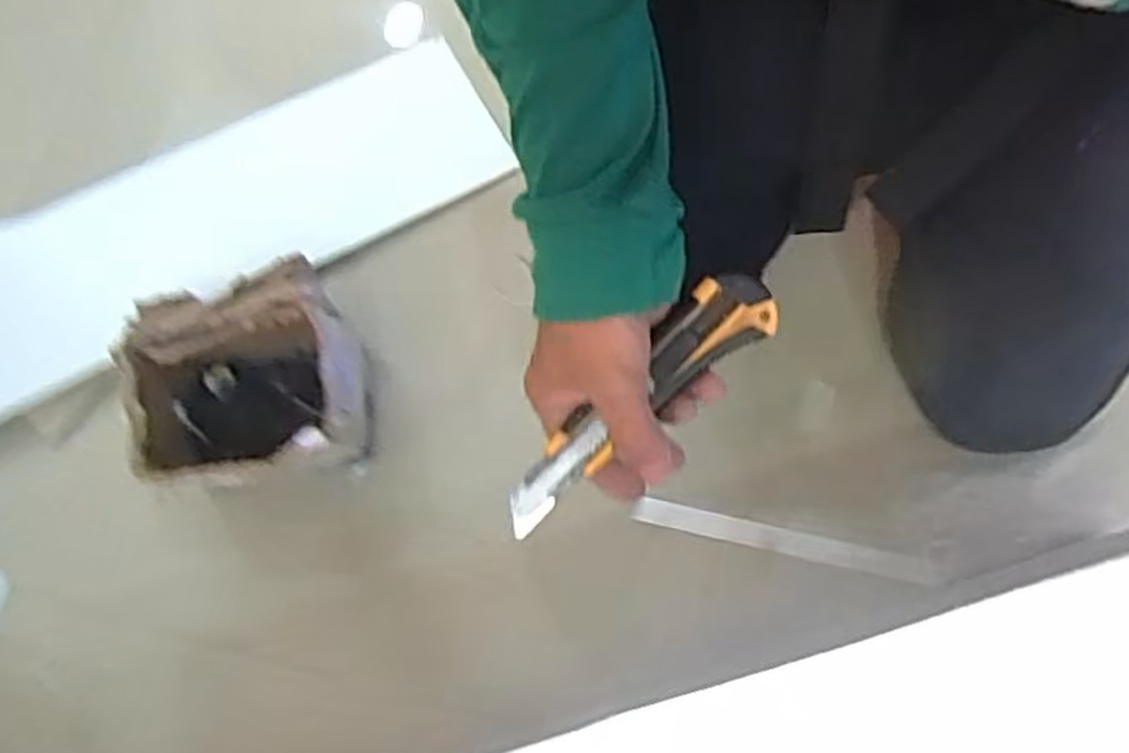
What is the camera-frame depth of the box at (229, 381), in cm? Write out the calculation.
Edges: (118, 366), (370, 366)
Actual size across the line of sight ≈ 17.4 cm
Apparent size = 370 − 118 = 252 px
Focal length ≈ 920 px
Depth = focal length × actual size / apparent size = 920 × 17.4 / 252 = 63.5 cm
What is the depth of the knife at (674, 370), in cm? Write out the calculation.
Edges: (510, 498), (766, 287)
Actual size across the line of sight ≈ 16.5 cm
Apparent size = √((766 − 510)² + (498 − 287)²) = 332 px
Depth = focal length × actual size / apparent size = 920 × 16.5 / 332 = 45.7 cm
